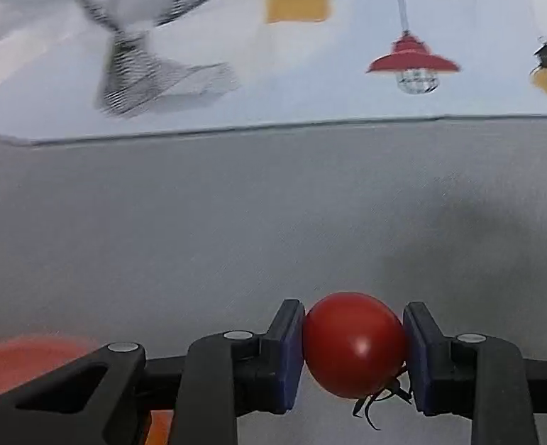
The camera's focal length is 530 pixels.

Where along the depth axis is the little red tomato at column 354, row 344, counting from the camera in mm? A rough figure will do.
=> about 128 millimetres
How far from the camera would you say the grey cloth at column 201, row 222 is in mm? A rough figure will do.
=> about 362 millimetres
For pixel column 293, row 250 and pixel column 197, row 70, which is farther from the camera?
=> pixel column 197, row 70
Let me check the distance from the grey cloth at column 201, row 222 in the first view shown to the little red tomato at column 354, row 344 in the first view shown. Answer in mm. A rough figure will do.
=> about 246 millimetres
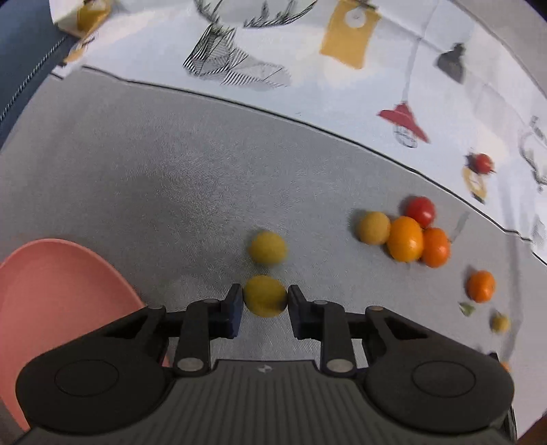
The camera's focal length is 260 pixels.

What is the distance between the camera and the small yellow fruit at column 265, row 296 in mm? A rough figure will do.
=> about 135 millimetres
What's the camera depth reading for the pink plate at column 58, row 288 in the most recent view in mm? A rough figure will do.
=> about 144 millimetres
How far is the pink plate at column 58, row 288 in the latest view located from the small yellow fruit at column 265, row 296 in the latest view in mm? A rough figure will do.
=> about 161 millimetres
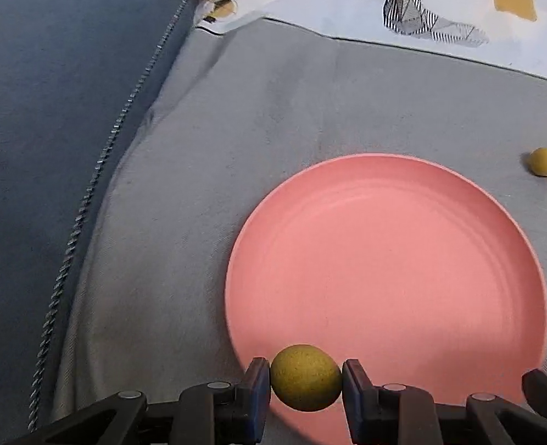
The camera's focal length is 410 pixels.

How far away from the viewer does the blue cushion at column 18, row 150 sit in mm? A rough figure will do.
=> about 190 millimetres
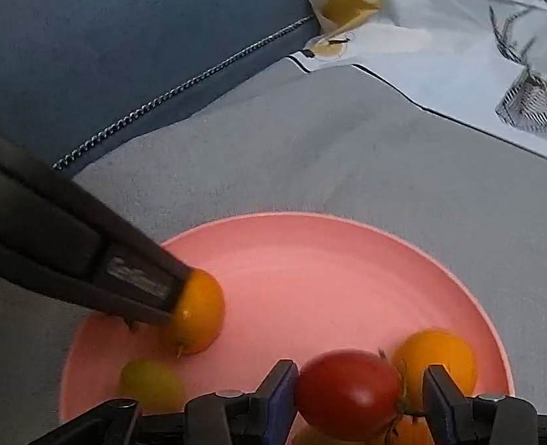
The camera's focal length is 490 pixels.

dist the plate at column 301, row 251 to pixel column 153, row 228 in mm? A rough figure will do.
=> about 90 millimetres
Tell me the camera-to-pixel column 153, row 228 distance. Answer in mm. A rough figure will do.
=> about 288 millimetres
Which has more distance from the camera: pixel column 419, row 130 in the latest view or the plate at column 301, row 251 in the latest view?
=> pixel column 419, row 130 in the latest view
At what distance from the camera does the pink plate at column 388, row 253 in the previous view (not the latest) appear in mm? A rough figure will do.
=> about 254 millimetres
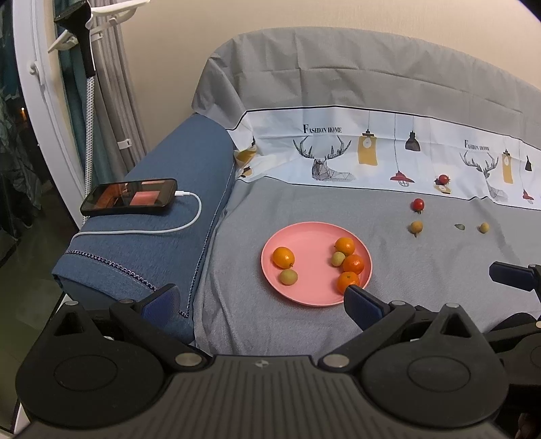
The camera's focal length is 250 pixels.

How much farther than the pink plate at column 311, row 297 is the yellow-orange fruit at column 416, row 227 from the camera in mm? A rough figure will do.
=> about 90 millimetres
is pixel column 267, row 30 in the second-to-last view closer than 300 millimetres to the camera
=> nope
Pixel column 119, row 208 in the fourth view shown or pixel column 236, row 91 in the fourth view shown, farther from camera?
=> pixel column 236, row 91 in the fourth view shown
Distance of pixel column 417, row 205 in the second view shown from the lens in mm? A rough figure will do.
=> about 213 millimetres
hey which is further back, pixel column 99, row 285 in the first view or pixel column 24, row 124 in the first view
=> pixel column 24, row 124 in the first view
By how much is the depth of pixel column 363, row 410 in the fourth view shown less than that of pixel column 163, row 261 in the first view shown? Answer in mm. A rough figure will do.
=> 224 millimetres
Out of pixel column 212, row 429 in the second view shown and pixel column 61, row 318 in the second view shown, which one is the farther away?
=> pixel column 61, row 318 in the second view shown
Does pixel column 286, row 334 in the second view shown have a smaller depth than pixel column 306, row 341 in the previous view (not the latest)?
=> yep
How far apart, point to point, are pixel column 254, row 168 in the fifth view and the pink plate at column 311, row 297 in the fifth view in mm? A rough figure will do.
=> about 454 millimetres
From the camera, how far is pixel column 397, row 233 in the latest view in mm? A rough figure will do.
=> about 504 millimetres
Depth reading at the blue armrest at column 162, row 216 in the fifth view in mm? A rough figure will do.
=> about 352 millimetres
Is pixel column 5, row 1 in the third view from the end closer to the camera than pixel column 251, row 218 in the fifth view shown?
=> yep
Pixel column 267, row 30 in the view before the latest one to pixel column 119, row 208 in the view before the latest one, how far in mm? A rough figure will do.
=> about 249 millimetres
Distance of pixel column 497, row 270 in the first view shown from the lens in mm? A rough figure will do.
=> about 321 millimetres
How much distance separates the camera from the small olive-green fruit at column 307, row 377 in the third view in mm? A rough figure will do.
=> about 125 millimetres
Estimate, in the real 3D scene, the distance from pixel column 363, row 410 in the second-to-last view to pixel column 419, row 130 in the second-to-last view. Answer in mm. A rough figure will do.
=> about 298 millimetres
